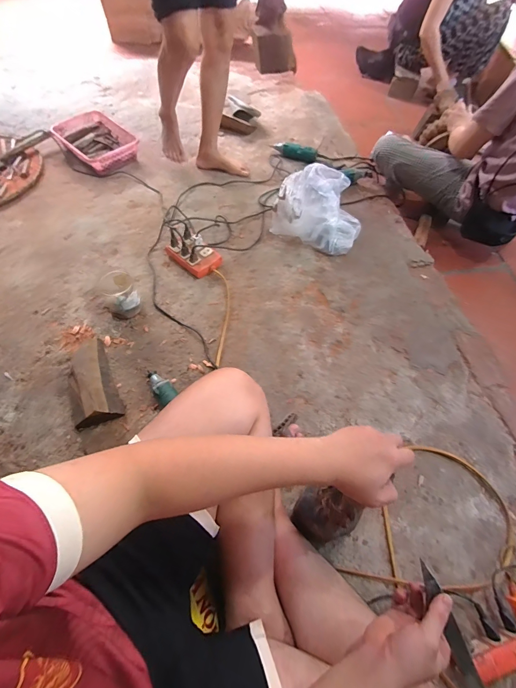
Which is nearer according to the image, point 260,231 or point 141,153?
point 260,231

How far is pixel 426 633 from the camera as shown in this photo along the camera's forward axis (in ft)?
1.26

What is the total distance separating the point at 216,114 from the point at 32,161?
73.8 cm

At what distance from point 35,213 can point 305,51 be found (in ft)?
5.87

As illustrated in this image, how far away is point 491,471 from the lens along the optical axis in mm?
734

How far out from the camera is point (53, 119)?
1428 millimetres

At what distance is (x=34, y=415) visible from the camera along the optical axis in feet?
2.55

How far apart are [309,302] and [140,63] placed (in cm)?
169.4

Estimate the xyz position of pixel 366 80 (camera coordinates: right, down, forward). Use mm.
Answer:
(578, -1411, 1748)

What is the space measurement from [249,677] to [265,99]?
1991 mm

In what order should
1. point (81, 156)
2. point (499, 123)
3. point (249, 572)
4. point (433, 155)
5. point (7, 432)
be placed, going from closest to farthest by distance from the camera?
point (249, 572) < point (7, 432) < point (499, 123) < point (433, 155) < point (81, 156)

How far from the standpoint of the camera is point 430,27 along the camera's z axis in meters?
1.42

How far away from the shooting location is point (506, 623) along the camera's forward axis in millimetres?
581

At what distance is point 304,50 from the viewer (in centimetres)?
189.6

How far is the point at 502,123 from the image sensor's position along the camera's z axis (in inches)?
35.09

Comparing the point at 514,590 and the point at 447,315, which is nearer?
the point at 514,590

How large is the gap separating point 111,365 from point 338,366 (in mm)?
606

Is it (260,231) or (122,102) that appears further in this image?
(122,102)

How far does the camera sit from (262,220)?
3.831 ft

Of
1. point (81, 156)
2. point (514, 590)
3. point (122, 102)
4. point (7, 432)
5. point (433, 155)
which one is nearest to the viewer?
point (514, 590)

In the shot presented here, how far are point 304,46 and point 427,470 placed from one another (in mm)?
2352

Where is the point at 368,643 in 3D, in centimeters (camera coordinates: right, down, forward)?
(13.8, 37.4, 40.8)

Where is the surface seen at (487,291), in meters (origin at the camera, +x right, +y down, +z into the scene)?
(0.912, -0.210, 1.296)
